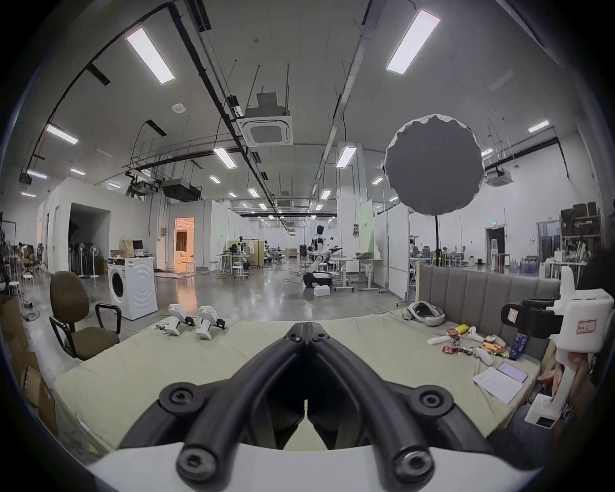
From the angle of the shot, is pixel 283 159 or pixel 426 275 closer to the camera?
pixel 426 275

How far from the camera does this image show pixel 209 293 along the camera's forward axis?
3724mm

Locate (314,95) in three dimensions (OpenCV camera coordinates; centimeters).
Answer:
(20.4, -426.2, 396.9)

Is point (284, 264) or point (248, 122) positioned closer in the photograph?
point (248, 122)

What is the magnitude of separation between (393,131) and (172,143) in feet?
27.12

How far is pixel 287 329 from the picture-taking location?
106.7 cm

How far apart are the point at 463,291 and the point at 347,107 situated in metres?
5.76

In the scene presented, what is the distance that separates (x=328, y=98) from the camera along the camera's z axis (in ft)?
13.34

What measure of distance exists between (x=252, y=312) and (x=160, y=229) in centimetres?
633.3

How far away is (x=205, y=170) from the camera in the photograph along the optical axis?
678.6 cm

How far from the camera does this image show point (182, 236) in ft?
21.70

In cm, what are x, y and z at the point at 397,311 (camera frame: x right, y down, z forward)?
(71.1, 50.7, 126.2)

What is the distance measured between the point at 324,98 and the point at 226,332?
5782 mm

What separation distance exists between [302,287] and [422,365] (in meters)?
4.14

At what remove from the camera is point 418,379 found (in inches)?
19.26

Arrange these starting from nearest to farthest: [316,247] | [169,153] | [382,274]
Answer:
1. [382,274]
2. [316,247]
3. [169,153]

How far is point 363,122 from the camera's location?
4980 mm

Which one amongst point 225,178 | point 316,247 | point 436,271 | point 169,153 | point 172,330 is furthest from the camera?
point 225,178

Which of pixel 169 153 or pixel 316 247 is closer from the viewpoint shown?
pixel 316 247

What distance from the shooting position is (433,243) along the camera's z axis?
8.52 m

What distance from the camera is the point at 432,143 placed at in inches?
37.69

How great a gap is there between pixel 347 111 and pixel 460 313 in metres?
5.99

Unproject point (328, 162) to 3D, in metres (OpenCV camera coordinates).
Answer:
(0.897, -3.531, 7.107)
